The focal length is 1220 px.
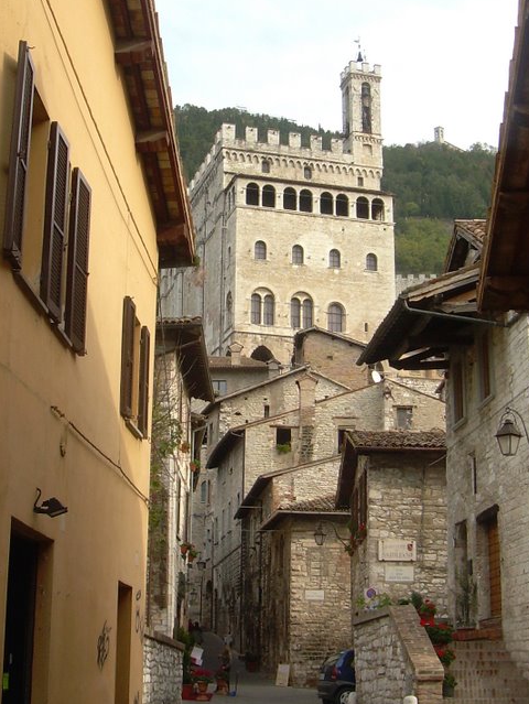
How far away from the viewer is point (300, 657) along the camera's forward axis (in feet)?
113

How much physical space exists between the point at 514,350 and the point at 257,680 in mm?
22467

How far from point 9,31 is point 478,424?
1477 centimetres

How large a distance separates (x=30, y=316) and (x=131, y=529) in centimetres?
602

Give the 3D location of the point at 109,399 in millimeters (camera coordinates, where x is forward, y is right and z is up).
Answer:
(11847, -1497, -456)

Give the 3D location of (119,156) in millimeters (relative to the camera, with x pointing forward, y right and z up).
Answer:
(12290, -1467, 1974)

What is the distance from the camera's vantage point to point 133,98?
13.1 metres

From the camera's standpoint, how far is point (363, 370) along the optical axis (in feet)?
191

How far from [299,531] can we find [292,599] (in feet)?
6.23

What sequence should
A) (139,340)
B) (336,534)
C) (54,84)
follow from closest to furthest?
(54,84) → (139,340) → (336,534)

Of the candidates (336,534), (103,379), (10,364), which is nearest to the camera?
(10,364)

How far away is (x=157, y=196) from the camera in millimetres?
15163

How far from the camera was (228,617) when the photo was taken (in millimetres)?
49549

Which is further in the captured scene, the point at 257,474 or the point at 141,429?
the point at 257,474

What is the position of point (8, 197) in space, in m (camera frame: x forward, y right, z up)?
(7.25, -1.53, 0.92)

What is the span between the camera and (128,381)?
505 inches

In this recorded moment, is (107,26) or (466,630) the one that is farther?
(466,630)

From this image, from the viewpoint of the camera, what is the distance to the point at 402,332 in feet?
67.6

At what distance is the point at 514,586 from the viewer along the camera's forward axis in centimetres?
1910

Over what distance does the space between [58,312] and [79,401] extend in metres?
1.39

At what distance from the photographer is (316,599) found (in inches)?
1376

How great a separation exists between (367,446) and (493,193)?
15411 mm

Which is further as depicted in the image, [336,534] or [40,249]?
[336,534]
